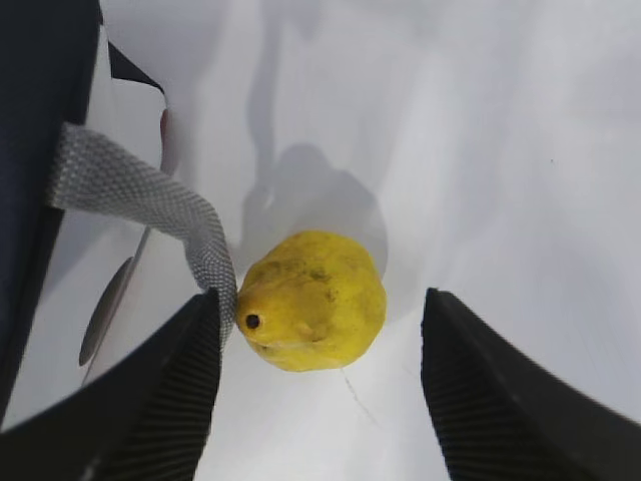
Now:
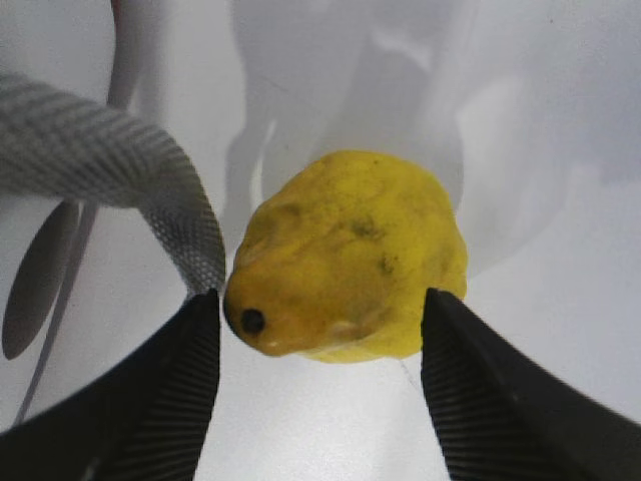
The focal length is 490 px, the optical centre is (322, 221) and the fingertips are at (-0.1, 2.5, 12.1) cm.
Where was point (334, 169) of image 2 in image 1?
[300, 241]
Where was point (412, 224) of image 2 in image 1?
[347, 273]
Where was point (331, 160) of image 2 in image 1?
[299, 236]
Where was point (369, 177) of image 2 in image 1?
[321, 246]
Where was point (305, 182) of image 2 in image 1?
[283, 249]
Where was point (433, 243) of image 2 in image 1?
[360, 285]
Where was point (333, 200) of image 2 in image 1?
[299, 259]
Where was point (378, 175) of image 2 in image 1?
[327, 245]
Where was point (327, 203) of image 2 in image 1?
[295, 260]
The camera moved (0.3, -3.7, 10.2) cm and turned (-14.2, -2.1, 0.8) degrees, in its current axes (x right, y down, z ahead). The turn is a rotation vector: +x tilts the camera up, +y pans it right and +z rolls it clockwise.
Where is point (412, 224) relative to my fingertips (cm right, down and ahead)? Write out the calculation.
Match in image 1: (347, 273)
Lens distortion: small
Corrected for the turn = (347, 273) rotated by (14.2, 2.1, -0.8) degrees = (365, 150)
Disparity in y = 150 - 224 = -74 px
Pixels from centre = 150 - 221 = -71 px
Depth = (focal length * move down - pixels from centre * move ahead) / disparity = (490 * (-3.7) - (-71) * 10.2) / (-74) = (-1813 - (-724.2)) / (-74) = -1088.8 / (-74) = 14.7 cm
Right of the camera = (x - centre x) * depth / focal length = (412 - 322) * 14.7 / 490 = 2.7 cm
Down from the camera = (y - centre y) * depth / focal length = (224 - 221) * 14.7 / 490 = 0.1 cm
Offset = (right, down, depth) - fingertips = (2.7, 0.1, 14.7) - (-0.1, 2.5, 12.1) = (2.8, -2.4, 2.6) cm
Between the fingers? no
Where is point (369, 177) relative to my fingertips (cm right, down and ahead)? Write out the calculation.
Match in image 1: (321, 246)
Lens distortion: small
Corrected for the turn = (321, 246) rotated by (14.2, 2.1, -0.8) degrees = (339, 123)
Disparity in y = 123 - 177 = -54 px
Pixels from centre = 123 - 221 = -98 px
Depth = (focal length * move down - pixels from centre * move ahead) / disparity = (490 * (-3.7) - (-98) * 10.2) / (-54) = (-1813 - (-999.6)) / (-54) = -813.4 / (-54) = 15.1 cm
Right of the camera = (x - centre x) * depth / focal length = (369 - 322) * 15.1 / 490 = 1.4 cm
Down from the camera = (y - centre y) * depth / focal length = (177 - 221) * 15.1 / 490 = -1.4 cm
Offset = (right, down, depth) - fingertips = (1.4, -1.4, 15.1) - (-0.1, 2.5, 12.1) = (1.5, -3.9, 3.0) cm
Between the fingers? no
